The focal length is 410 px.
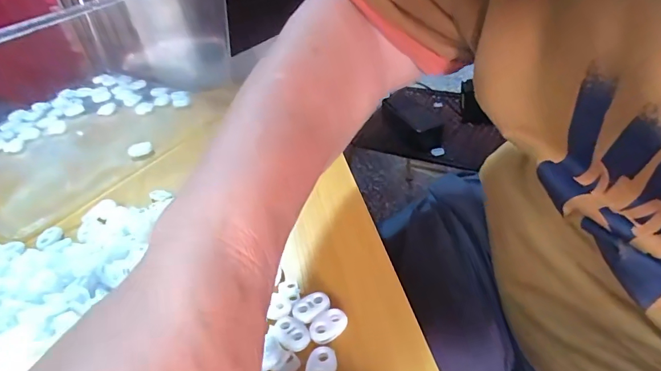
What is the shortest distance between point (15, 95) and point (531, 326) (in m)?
0.91

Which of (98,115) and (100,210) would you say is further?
(98,115)

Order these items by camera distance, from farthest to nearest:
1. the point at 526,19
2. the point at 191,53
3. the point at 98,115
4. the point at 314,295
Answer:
1. the point at 191,53
2. the point at 98,115
3. the point at 314,295
4. the point at 526,19

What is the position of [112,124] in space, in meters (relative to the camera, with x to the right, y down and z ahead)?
(-0.245, -0.069, 0.463)

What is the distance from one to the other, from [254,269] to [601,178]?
188mm

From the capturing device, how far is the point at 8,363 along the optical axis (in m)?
0.20

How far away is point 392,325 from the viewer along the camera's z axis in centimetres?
22.8

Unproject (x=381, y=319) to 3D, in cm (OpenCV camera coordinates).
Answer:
(2.9, 7.6, 23.2)

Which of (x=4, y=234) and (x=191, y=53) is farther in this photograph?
(x=191, y=53)

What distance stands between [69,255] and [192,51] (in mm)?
568

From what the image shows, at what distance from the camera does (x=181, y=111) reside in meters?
0.47

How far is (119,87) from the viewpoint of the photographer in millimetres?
547

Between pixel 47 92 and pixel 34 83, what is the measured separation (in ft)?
0.08

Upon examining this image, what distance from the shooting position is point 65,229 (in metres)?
0.32

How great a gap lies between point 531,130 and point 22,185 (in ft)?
1.42

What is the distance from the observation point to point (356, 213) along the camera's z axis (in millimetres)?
305

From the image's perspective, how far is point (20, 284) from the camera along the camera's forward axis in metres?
0.25

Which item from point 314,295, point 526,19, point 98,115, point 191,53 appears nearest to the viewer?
point 526,19

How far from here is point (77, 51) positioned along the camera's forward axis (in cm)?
71.7

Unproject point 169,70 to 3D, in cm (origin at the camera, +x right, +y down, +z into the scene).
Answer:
(-31.3, -22.4, 79.8)

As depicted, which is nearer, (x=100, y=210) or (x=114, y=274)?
(x=114, y=274)

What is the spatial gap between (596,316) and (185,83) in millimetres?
815

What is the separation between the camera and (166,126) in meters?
0.44
